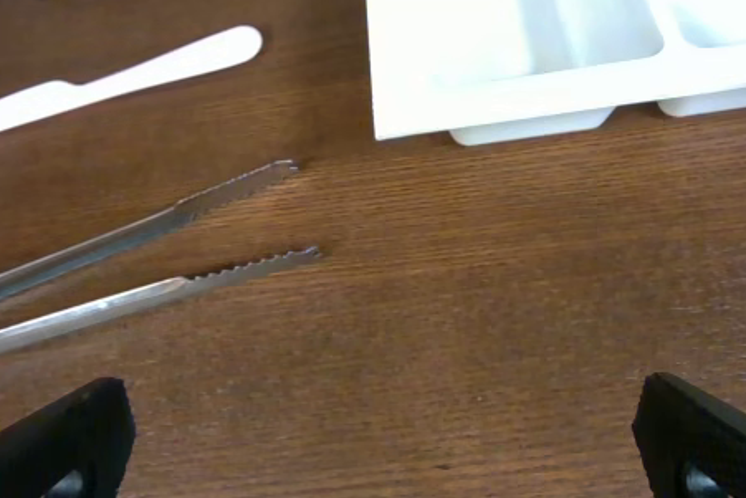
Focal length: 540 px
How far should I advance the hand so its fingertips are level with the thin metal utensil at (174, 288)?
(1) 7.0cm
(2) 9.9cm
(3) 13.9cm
(2)
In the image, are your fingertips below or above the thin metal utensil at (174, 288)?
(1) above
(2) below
(2)
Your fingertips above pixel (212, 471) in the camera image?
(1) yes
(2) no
(1)
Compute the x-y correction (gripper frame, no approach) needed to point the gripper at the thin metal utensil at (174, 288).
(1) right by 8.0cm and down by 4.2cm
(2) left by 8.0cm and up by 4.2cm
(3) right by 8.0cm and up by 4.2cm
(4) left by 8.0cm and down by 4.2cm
(4)
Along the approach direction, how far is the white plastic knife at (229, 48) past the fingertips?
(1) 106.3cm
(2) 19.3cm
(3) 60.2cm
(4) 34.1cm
(2)
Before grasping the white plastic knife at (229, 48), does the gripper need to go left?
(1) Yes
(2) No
(1)
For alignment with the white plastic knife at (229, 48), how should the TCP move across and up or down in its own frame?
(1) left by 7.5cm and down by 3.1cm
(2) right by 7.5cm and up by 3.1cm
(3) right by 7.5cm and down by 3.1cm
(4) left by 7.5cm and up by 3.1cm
(4)
